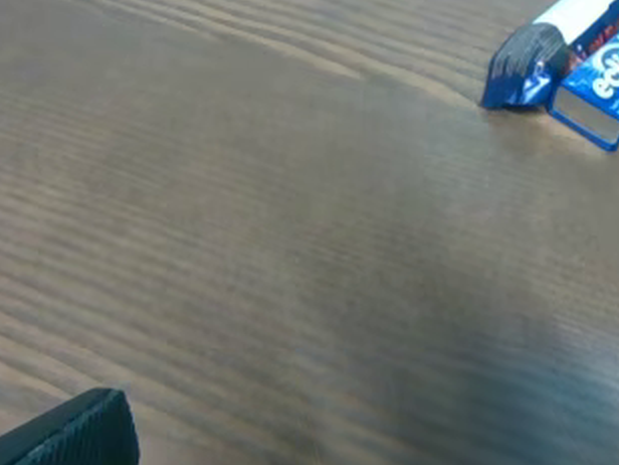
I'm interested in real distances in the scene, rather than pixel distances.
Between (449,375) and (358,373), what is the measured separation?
31 millimetres

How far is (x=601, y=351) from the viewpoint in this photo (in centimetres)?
22.6

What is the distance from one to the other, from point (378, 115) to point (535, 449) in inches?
6.33

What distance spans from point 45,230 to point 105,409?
18.6 centimetres

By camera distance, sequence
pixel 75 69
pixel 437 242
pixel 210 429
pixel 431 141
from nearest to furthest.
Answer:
pixel 210 429
pixel 437 242
pixel 431 141
pixel 75 69

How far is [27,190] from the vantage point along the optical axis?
0.916ft

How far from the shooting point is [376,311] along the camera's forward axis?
0.789 ft

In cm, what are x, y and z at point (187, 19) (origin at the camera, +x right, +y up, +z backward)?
(-6.0, 10.9, -34.3)

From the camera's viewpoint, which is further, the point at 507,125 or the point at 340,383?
the point at 507,125

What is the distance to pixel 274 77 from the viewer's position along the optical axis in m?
0.316

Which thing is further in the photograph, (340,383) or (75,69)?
(75,69)

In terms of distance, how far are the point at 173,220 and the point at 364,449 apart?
116 mm

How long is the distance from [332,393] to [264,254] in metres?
0.062

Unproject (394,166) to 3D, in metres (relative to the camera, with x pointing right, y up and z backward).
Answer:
(0.038, 0.029, -0.281)

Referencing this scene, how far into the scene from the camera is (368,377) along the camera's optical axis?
225 millimetres

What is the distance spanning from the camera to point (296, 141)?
291 millimetres

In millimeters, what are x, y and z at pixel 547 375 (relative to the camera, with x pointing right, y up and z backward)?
(84, -51, -222)

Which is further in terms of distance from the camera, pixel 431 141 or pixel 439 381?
pixel 431 141

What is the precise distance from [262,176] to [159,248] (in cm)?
5.1

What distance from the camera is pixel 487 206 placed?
0.267m

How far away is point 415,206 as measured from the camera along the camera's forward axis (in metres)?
0.268

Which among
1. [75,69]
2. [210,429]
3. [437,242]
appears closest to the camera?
[210,429]

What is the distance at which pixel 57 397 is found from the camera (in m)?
0.228
